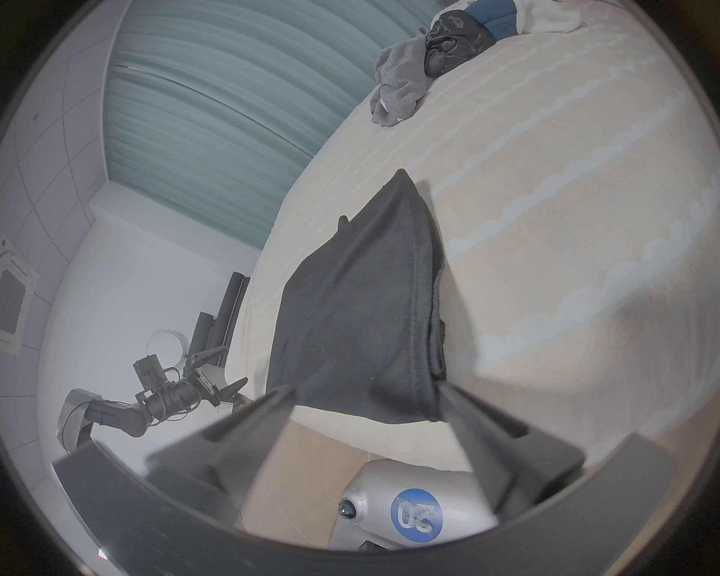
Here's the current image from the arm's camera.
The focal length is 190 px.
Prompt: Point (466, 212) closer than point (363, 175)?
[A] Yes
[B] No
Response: A

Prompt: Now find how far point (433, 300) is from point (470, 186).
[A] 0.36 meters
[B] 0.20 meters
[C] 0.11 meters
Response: C

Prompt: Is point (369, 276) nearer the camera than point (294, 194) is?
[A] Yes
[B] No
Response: A

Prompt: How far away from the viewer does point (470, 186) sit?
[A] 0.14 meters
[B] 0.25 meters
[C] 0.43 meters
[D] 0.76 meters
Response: A

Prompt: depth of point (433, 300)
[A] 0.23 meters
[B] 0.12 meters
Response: B

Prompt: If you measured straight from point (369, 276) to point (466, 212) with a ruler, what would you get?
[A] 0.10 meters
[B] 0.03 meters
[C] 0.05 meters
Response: A

